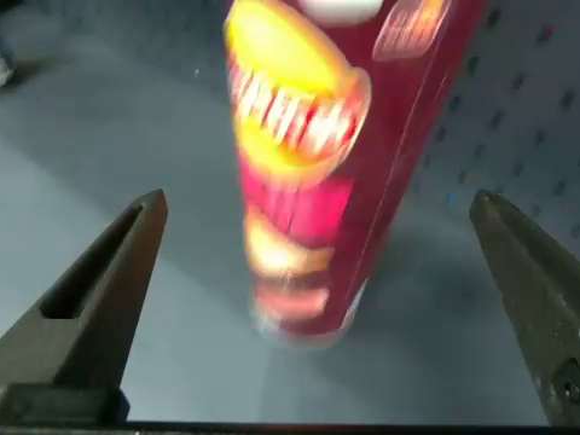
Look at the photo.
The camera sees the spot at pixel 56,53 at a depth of 409 millimeters.
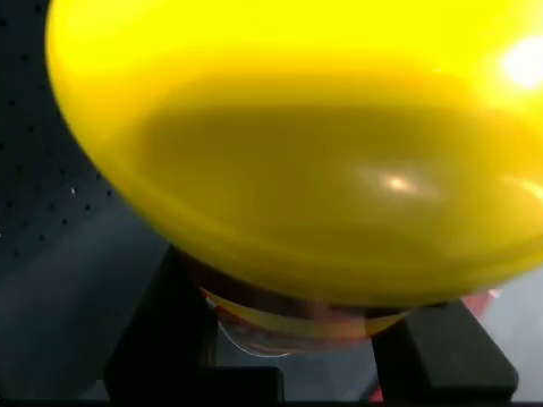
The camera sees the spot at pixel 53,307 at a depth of 312 millimeters.
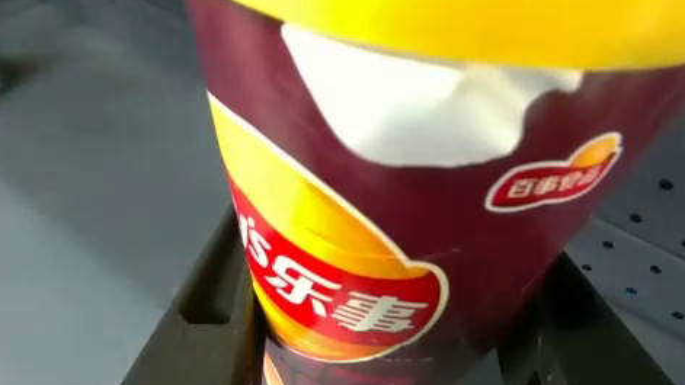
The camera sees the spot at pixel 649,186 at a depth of 230 millimeters.
